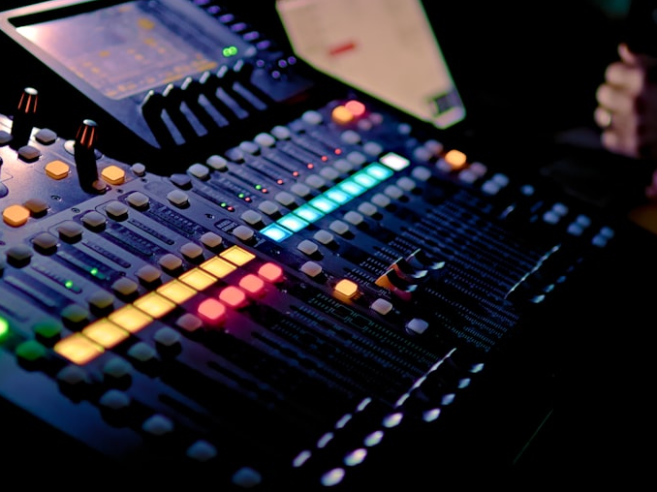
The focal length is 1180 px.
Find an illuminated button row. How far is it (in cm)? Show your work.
Location: (171, 300)
Edge pixels: (56, 351), (273, 263)
Span in the image = sqrt((273 - 56)**2 + (351 - 263)**2) = 234 px
Actual span ~ 13.0 cm
Distance from the camera = focal length * actual span / span in the image = 1180 * 13.0 / 234 = 65.6 cm
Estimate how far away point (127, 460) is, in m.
0.567
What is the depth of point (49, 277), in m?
0.645
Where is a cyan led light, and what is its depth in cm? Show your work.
Location: (335, 198)
Edge pixels: (267, 236), (405, 159)
Span in the image = sqrt((405 - 267)**2 + (236 - 159)**2) = 158 px
Actual span ~ 10.6 cm
Distance from the camera = focal length * actual span / span in the image = 1180 * 10.6 / 158 = 79.2 cm
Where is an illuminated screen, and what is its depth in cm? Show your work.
Location: (133, 46)
Edge pixels: (16, 30), (243, 51)
Span in the image = sqrt((243 - 16)**2 + (51 - 30)**2) = 228 px
Actual span ~ 16.3 cm
Distance from the camera = focal length * actual span / span in the image = 1180 * 16.3 / 228 = 84.4 cm
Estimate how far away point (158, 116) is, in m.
0.783
